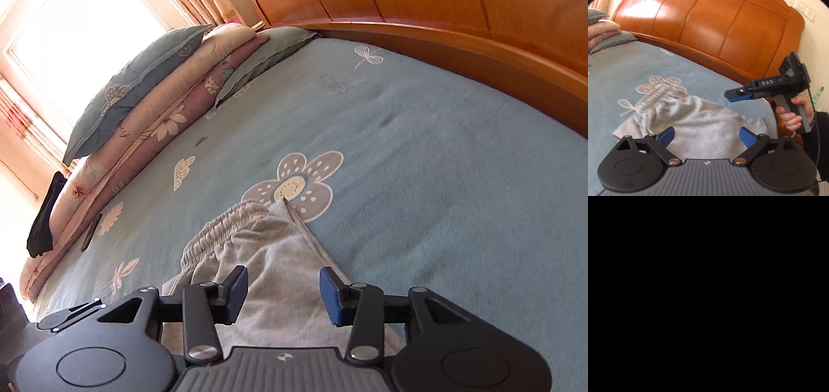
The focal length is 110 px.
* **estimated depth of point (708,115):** 21.7 centimeters.
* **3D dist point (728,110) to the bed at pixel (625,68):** 36.7 centimeters.
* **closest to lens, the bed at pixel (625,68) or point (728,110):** Point (728,110).
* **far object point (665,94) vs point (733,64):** Point (733,64).
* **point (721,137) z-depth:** 18.8 centimeters.
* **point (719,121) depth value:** 21.0 centimeters.
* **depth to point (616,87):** 23.4 centimeters.
